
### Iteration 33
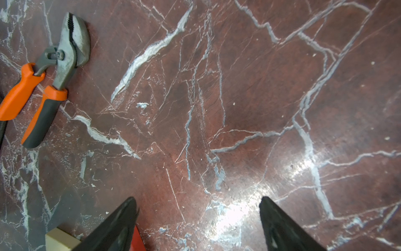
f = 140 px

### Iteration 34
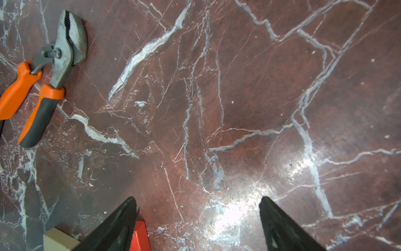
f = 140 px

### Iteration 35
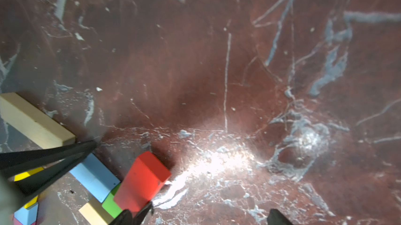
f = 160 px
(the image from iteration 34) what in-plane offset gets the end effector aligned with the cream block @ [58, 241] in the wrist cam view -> left 0.211 metres / down 0.157 metres
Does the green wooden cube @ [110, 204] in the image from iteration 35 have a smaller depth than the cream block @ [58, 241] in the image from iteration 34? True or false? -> true

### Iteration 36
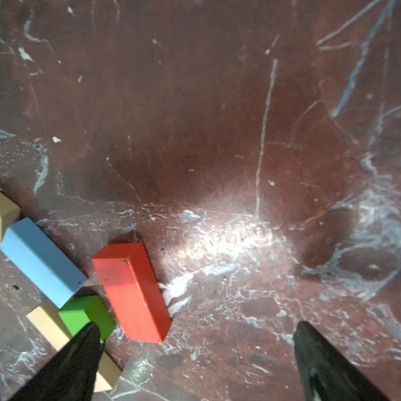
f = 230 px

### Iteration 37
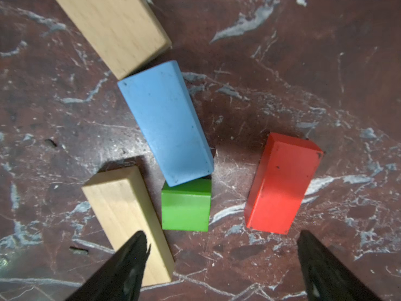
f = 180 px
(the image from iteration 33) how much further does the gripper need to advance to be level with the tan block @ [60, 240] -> 0.054 metres
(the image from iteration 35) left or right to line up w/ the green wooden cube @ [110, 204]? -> left
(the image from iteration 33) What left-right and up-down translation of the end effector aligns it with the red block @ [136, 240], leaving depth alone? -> left 0.077 metres / down 0.114 metres
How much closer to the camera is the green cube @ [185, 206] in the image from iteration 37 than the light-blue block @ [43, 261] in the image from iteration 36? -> 0.043 metres
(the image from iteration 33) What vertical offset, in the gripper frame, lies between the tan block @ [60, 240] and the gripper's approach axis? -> down 0.159 metres
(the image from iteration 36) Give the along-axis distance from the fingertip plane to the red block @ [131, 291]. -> 0.036 metres
